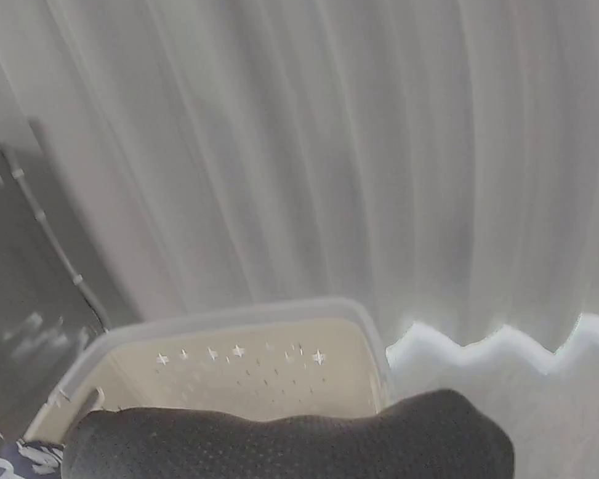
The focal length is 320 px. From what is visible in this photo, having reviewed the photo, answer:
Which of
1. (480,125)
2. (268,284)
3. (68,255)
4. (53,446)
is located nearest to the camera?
(53,446)

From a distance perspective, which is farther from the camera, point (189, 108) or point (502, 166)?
point (189, 108)

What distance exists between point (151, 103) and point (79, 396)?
0.557m

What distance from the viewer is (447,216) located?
59.5 cm

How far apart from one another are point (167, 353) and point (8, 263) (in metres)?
0.376

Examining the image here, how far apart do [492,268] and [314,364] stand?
1.397ft

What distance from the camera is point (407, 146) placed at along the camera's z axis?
54.4cm

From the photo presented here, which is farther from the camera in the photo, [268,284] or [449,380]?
[268,284]

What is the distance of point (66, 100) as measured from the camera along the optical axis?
60.4 centimetres

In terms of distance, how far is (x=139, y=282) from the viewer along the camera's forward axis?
2.592ft

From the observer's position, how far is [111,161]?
26.87 inches

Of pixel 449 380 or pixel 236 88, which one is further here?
pixel 449 380

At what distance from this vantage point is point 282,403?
420mm

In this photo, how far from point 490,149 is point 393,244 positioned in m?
0.233

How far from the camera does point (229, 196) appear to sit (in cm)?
70.7

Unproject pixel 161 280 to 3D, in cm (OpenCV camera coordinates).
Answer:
(-37.0, 10.0, 80.7)

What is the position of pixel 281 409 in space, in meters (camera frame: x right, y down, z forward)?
(-0.021, 0.248, 0.425)

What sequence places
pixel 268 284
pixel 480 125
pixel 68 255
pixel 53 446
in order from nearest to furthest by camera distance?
pixel 53 446
pixel 480 125
pixel 68 255
pixel 268 284

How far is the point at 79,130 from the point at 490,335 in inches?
41.37

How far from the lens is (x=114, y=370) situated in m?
0.382

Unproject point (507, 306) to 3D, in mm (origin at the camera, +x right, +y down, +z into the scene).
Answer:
(463, 121, 649)

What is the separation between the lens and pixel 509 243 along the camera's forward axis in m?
0.569

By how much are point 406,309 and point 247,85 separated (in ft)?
1.782
